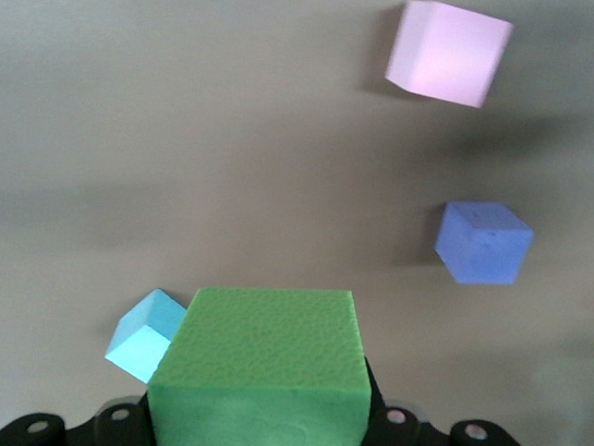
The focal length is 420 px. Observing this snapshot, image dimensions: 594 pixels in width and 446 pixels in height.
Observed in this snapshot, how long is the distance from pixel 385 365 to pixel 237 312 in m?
0.44

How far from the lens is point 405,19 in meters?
0.34

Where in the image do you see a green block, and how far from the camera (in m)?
[261, 393], 0.109 m

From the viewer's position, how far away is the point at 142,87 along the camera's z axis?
354 millimetres

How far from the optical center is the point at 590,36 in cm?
36.9

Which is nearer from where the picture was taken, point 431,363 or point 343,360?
point 343,360

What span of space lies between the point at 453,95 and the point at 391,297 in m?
0.24

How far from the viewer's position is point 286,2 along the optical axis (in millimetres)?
335

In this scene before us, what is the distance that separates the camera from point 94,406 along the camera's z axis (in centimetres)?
52.5

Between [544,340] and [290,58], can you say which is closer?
[290,58]

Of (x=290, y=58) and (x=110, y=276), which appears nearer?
(x=290, y=58)

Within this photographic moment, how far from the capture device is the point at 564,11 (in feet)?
1.17

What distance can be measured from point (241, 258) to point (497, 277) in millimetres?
255

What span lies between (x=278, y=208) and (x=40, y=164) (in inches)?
8.63

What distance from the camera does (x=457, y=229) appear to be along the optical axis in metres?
0.41

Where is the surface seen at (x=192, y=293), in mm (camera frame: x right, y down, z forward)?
(-114, 77, 458)

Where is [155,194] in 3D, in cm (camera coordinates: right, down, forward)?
(-13.4, -2.7, 40.0)

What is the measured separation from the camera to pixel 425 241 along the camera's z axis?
45.2 centimetres
